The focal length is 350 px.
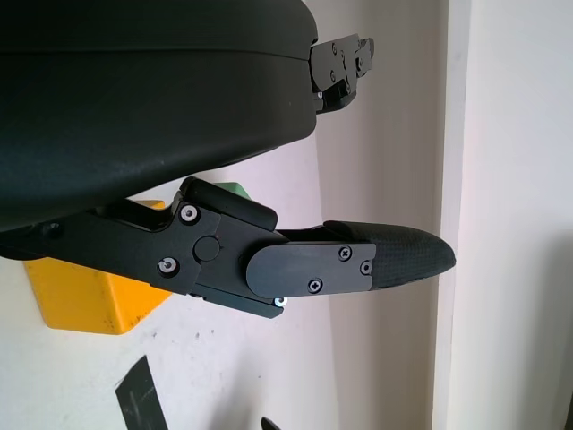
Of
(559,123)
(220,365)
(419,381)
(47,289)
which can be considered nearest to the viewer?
(47,289)

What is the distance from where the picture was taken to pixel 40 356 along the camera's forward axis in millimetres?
151

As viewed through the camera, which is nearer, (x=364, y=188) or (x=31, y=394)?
(x=31, y=394)

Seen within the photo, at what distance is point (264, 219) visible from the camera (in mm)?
83

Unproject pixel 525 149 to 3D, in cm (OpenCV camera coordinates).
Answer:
(32.5, -8.5, 47.3)

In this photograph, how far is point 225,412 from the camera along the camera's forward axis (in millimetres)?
302

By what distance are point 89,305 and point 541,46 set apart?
55.0 centimetres

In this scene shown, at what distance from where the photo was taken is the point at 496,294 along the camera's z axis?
1.810 ft

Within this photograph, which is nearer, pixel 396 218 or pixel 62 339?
pixel 62 339

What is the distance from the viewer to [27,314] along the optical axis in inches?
5.74

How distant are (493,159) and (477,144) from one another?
3.1 cm

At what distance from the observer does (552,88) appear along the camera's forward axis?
0.443 m

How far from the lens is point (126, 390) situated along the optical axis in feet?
0.646

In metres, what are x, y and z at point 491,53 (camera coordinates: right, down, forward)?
(0.265, -0.205, 0.448)

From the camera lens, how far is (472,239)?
0.531 metres

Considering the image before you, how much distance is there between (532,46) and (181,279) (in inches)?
21.08

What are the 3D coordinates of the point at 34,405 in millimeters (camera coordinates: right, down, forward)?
(-107, 83, 149)

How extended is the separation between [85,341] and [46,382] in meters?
0.023

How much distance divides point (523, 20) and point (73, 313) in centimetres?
55.1

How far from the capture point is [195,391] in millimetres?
262

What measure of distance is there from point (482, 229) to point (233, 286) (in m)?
0.536

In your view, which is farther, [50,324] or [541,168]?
[541,168]

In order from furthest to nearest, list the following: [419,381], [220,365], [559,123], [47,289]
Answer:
1. [419,381]
2. [559,123]
3. [220,365]
4. [47,289]
